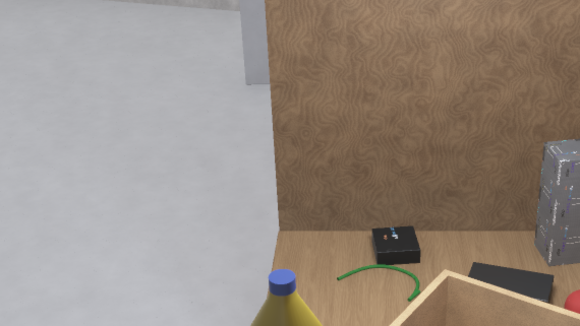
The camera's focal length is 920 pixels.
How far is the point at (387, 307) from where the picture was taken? 1.46 metres
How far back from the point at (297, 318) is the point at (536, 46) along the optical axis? 0.57 metres
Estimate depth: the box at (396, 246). 1.57 metres
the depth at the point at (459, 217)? 1.75 metres
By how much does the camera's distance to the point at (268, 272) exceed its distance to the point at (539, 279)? 1.30 metres
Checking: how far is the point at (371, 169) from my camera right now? 1.72 metres
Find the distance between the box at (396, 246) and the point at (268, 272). 1.22 metres
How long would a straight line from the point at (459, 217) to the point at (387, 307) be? 0.36 metres
